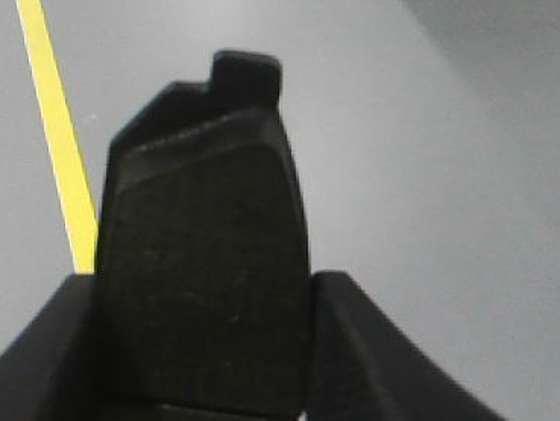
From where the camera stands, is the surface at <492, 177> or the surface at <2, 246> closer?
Closer: the surface at <2, 246>
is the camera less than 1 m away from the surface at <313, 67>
No.
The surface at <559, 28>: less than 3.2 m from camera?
Yes.
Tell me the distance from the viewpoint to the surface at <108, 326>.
It's 0.12 m away.
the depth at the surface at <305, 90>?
Close to 1.73 m.
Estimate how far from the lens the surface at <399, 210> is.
The depth is 1.54 m.
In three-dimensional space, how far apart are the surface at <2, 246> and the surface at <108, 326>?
roughly 1.23 m
